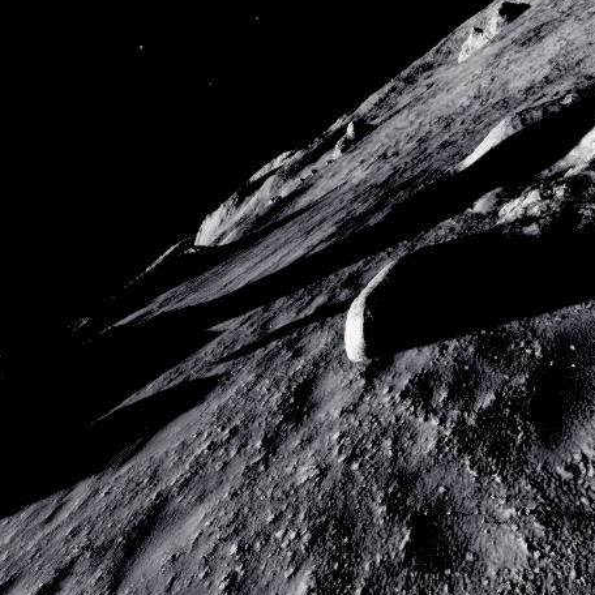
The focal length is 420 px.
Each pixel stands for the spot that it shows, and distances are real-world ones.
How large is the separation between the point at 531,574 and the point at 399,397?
6.39 feet

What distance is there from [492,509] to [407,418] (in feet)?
3.90

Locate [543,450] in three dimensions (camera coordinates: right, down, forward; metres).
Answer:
(1.49, 0.93, 2.45)

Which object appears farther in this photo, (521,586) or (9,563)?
(9,563)

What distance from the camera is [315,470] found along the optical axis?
11.6ft

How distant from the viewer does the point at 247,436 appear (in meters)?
4.78

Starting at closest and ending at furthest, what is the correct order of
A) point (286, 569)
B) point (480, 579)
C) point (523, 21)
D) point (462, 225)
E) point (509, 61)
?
point (480, 579), point (286, 569), point (462, 225), point (509, 61), point (523, 21)

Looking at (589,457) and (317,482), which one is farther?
(317,482)

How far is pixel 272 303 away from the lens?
1071 centimetres

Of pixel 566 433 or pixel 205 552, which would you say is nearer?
pixel 566 433

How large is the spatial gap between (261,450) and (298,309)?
4.58 metres

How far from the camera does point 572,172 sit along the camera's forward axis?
543cm

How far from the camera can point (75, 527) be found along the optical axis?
17.1 ft

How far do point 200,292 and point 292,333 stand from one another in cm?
1657

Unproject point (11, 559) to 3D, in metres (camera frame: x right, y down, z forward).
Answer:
(-3.68, 3.38, 5.44)

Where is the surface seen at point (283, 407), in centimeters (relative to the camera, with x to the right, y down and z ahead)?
(-16, 131, 493)

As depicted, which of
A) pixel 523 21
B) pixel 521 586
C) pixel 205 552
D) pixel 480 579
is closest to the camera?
pixel 521 586

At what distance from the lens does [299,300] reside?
9.33 metres

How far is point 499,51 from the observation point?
196 ft

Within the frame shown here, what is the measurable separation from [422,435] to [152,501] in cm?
324

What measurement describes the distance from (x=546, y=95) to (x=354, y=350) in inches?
780

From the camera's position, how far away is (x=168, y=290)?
4419cm

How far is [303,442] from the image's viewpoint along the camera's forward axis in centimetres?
401
